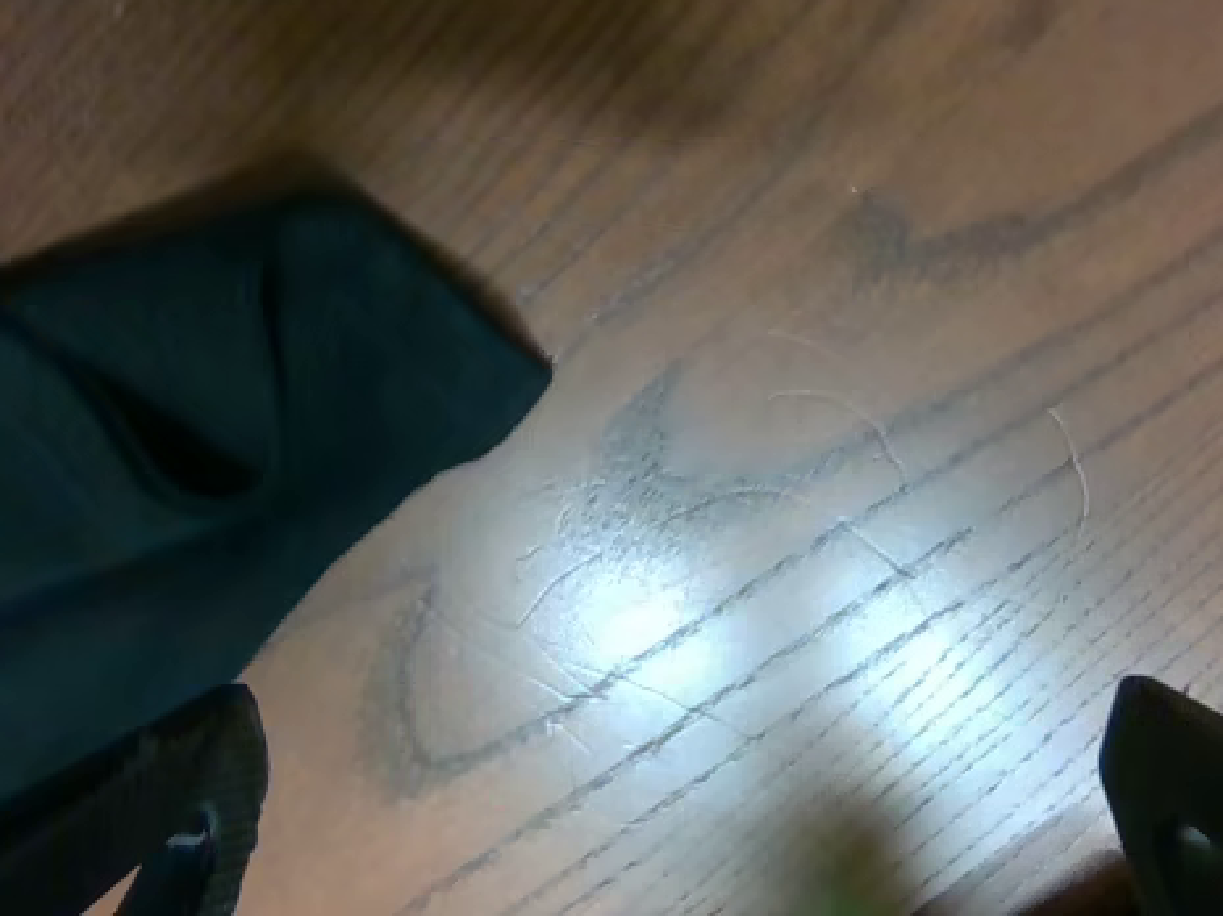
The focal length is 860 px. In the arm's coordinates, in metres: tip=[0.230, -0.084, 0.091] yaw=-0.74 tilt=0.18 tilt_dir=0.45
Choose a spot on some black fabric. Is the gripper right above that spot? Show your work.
Black fabric: at (143, 432)
Spot straight below the gripper: (647, 473)
Gap right in the image ≈ -0.110 m
Gap up in the image ≈ 0.011 m
Image right, in the arm's axes = (cos(yaw), sin(yaw)) = (cos(-0.74), sin(-0.74)) = (0.738, -0.674)
Image up, in the arm's axes = (-sin(yaw), cos(yaw)) = (0.674, 0.738)
Move = gap right × image right + gap up × image up = -0.110 × (0.738, -0.674) + 0.011 × (0.674, 0.738) = (-0.074, 0.082) m
New position = tip + move = (0.230, -0.084) + (-0.074, 0.082) = (0.156, -0.002) m
Distance to move = √((-0.074)² + 0.082²) = 0.110 m
Lined up (within 0.02 m)? 0.110 ≥ 0.02, so no
